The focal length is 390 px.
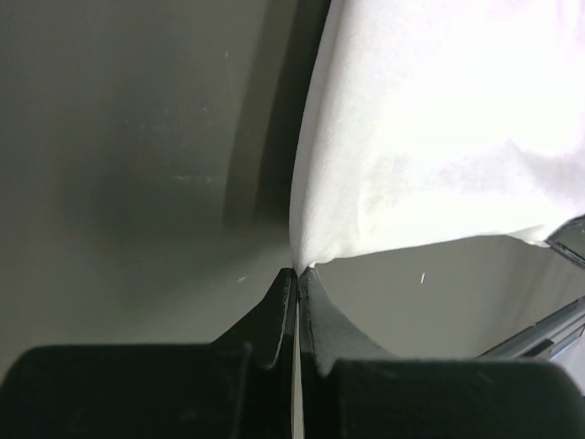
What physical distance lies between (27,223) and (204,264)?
0.058 meters

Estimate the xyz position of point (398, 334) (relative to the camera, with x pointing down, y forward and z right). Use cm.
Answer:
(7.9, 26.3, 7.1)

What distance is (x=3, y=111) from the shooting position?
92mm

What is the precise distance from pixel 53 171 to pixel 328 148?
8.3cm

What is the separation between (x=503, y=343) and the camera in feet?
1.419

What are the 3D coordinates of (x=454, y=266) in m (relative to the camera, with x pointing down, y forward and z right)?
(0.033, 0.276, 0.115)

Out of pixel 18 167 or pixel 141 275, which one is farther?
pixel 141 275

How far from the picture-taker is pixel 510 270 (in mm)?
354

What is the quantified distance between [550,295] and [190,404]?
56.5 cm

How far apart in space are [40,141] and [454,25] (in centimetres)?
15.0

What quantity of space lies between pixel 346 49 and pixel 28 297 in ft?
0.408

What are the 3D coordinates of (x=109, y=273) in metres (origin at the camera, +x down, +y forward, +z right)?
(0.017, 0.123, -0.059)

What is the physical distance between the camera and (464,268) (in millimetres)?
288

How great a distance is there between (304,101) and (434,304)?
0.198 meters

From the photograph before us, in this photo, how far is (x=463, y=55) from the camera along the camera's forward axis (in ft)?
0.534

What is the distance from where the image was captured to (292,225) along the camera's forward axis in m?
0.147

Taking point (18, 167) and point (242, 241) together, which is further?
point (242, 241)

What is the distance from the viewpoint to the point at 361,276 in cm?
20.9

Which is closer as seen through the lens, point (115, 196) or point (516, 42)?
point (115, 196)

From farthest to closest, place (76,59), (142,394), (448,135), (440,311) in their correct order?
(440,311) > (448,135) > (76,59) > (142,394)

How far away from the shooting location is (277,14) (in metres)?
0.125

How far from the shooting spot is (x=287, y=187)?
6.09 inches

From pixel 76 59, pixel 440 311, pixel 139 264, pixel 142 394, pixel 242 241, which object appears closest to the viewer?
pixel 142 394
